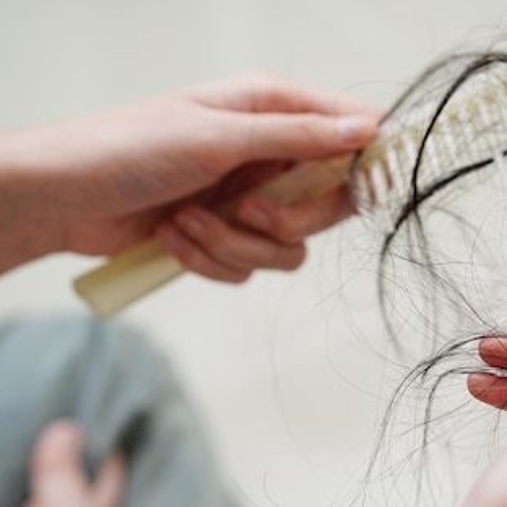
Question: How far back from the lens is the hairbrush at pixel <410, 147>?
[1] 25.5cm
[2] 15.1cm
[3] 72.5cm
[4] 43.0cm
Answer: 4

